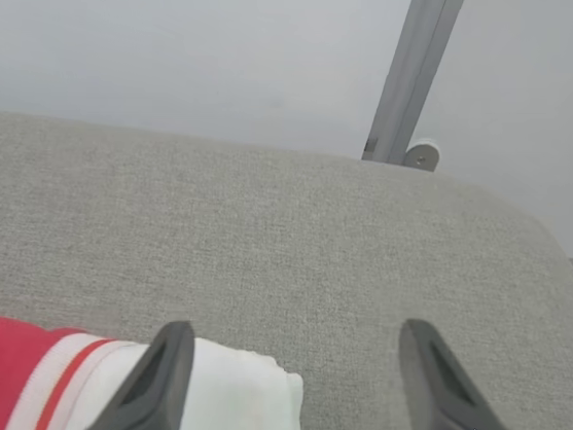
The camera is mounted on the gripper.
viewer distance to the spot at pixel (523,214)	15.6 inches
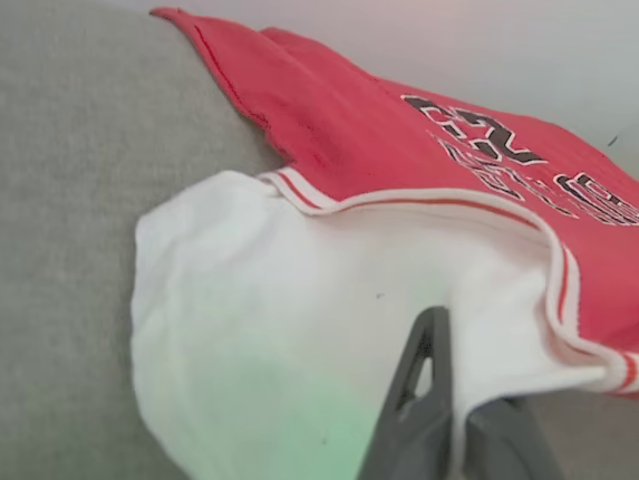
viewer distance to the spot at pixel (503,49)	18.3 inches
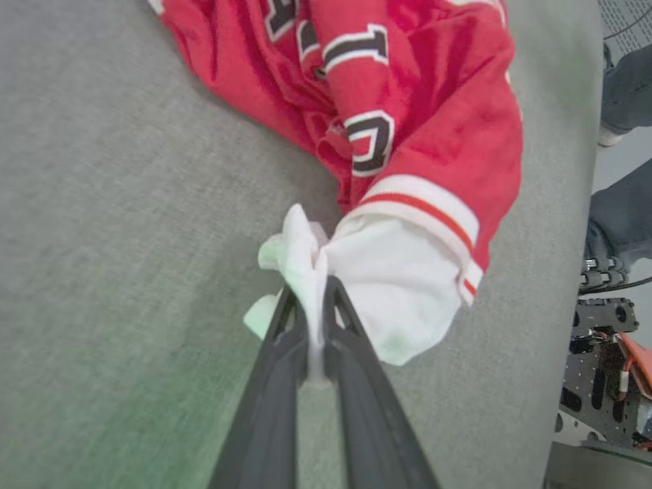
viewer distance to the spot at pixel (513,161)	5.2 inches
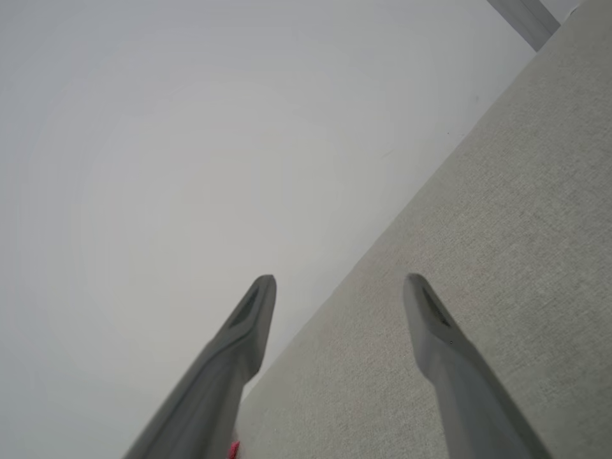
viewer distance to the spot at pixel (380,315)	12.3 inches
